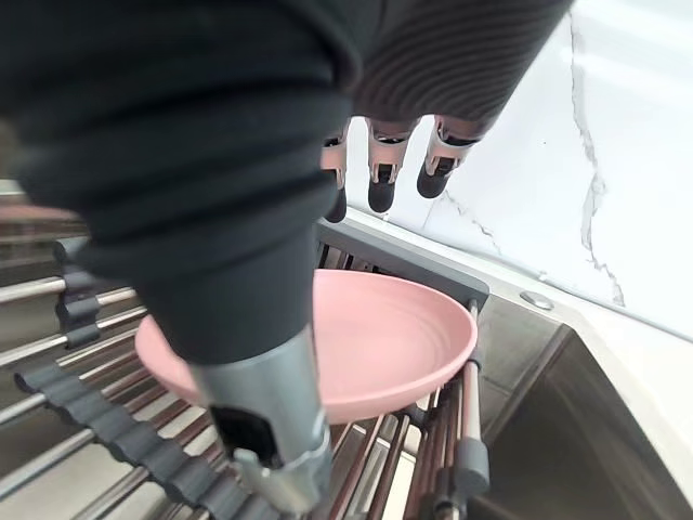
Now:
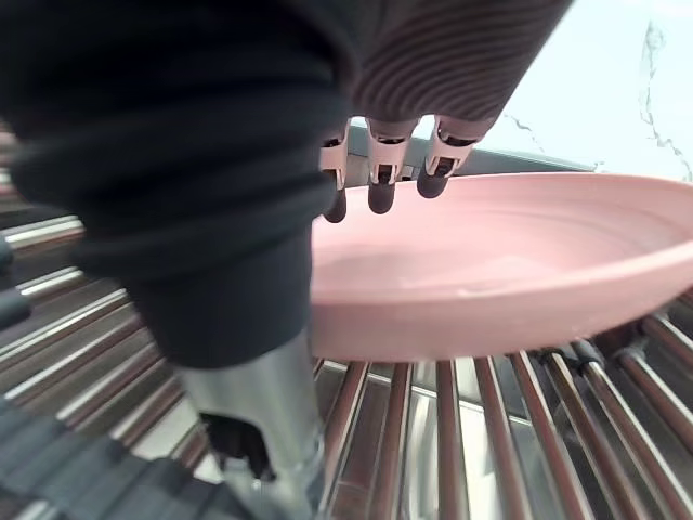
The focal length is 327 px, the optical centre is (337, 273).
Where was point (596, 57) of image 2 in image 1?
[547, 192]
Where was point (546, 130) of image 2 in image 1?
[502, 240]
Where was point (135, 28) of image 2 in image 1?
on the gripper
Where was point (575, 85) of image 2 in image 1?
[528, 210]
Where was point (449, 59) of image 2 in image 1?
on the gripper
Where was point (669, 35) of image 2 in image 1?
[613, 183]
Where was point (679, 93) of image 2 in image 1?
[617, 230]
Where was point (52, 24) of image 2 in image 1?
on the gripper
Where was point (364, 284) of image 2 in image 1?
hidden
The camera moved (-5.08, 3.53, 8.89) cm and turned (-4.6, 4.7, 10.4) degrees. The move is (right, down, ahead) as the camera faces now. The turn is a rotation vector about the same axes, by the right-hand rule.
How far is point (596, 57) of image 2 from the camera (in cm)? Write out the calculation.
Match in image 1: (547, 192)
Lens distortion: small
Without the rotation = (547, 192) rotated by (4.6, -4.7, -10.4) degrees = (496, 134)
Shift in x = 496 - 596 = -100 px
Pixels from centre = 496 - 337 = 159 px
Depth = (focal length * move right - pixels from centre * move ahead) / shift = (327 * (-5.08) - 159 * 8.89) / (-100) = (-1661.16 - 1413.51) / (-100) = -3074.67 / (-100) = 30.7 cm
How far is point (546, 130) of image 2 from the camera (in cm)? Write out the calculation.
Match in image 1: (502, 240)
Lens distortion: small
Without the rotation = (502, 240) rotated by (4.6, -4.7, -10.4) degrees = (461, 189)
Shift in x = 461 - 546 = -85 px
Pixels from centre = 461 - 337 = 124 px
Depth = (focal length * move right - pixels from centre * move ahead) / shift = (327 * (-5.08) - 124 * 8.89) / (-85) = (-1661.16 - 1102.36) / (-85) = -2763.52 / (-85) = 32.5 cm
